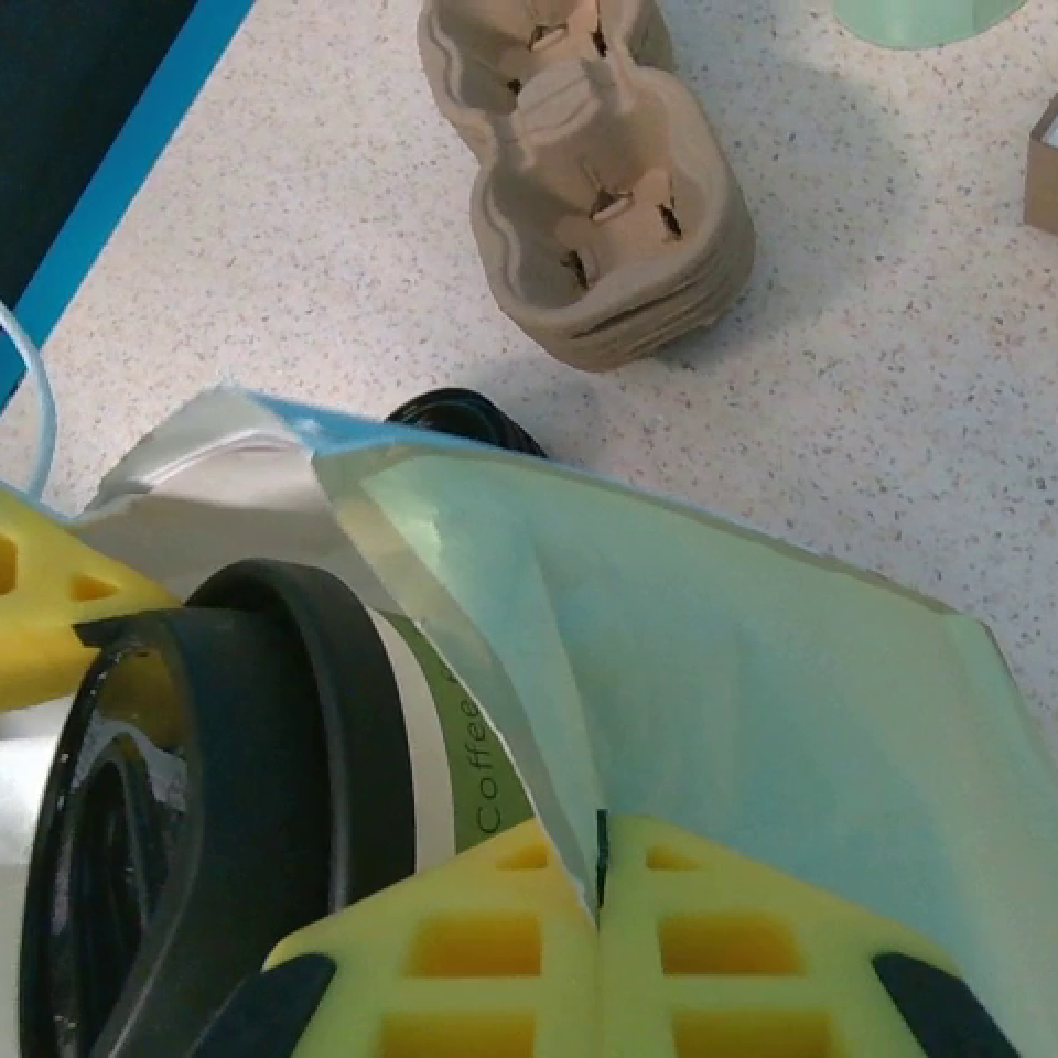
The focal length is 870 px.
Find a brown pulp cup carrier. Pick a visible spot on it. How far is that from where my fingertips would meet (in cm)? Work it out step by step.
Where the fingertips would meet: at (600, 858), depth ≈ 9.3 cm
Brown pulp cup carrier: at (611, 221), depth ≈ 39.0 cm
Ahead = object depth - fingertip depth = 39.0 - 9.3 = 29.7 cm
Right of the fingertips ≈ 1.0 cm
Down from the fingertips ≈ -17.8 cm
Straight-line distance = √(ahead² + right² + down²) = √(29.7² + 1.0² + (-17.8)²) = 34.6 cm
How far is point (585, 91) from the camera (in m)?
0.359
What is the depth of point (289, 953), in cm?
6.3
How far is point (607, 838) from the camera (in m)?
0.081
